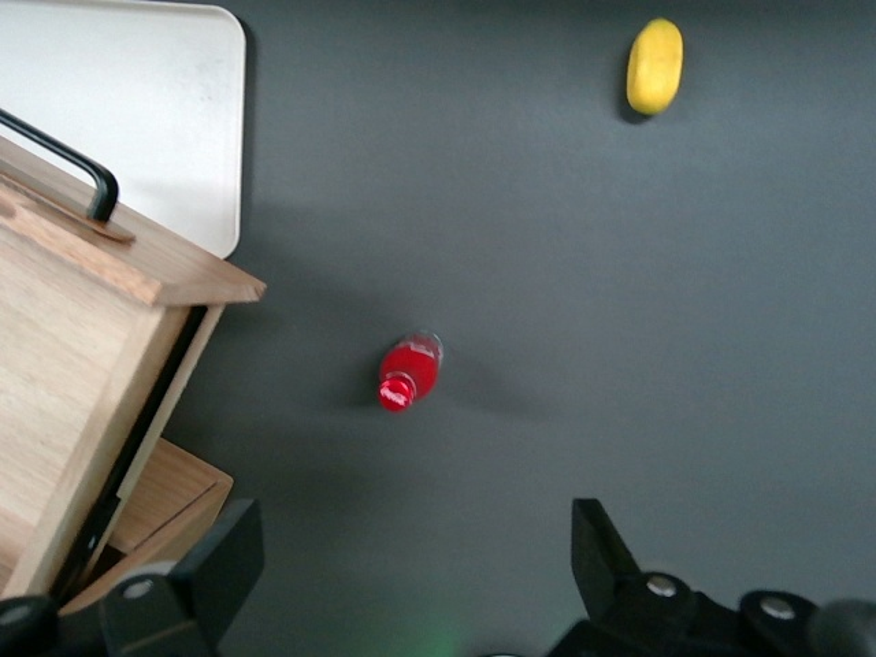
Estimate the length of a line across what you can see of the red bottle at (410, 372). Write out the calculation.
Physical size ≈ 5.5 cm
Opposite edges: (380, 365), (437, 379)
Size in pixels = √((437 - 380)² + (379 - 365)²) = 59 px
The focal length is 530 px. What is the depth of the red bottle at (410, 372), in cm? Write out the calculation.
Distance = focal length · physical size / size in pixels = 530 · 5.5 / 59 = 49.4 cm
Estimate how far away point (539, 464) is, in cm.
61.8
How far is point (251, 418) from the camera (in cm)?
62.5
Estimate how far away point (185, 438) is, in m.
0.632
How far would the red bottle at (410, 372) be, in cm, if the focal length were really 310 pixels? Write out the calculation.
Distance = focal length · physical size / size in pixels = 310 · 5.5 / 59 = 28.9 cm
